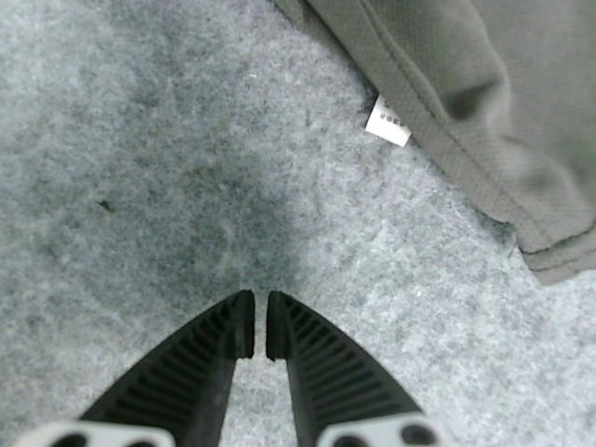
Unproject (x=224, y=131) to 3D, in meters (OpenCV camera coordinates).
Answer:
(-0.025, -0.029, 0.133)

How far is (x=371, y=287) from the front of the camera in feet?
0.443

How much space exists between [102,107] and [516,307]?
0.482ft

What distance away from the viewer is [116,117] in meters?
0.129

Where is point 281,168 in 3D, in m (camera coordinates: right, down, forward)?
(-0.007, -0.018, 0.134)

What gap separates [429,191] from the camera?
0.139 metres

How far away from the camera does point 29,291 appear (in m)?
0.123

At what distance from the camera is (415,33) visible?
140 mm

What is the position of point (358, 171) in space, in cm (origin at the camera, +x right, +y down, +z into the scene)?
(1.7, -1.7, 13.7)

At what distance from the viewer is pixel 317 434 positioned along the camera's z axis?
79 mm

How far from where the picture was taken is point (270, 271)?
132 mm

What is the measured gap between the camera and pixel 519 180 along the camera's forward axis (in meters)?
0.138

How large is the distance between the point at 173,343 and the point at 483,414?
4.04 inches

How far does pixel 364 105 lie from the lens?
138mm

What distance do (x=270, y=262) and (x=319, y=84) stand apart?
6.0cm

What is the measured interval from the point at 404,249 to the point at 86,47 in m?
0.118

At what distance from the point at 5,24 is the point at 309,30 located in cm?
9.4

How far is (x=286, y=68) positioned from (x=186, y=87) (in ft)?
0.106
